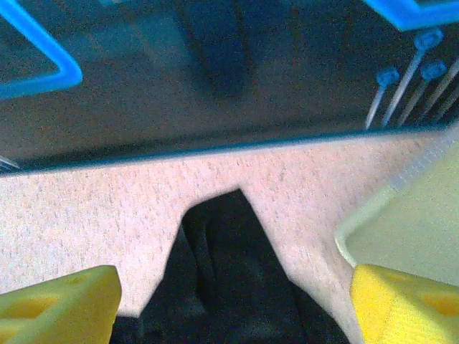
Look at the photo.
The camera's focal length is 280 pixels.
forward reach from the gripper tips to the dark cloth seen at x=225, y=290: 5.7 inches.
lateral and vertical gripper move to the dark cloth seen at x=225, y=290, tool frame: Left: 0.3 inches / down: 6.7 inches.
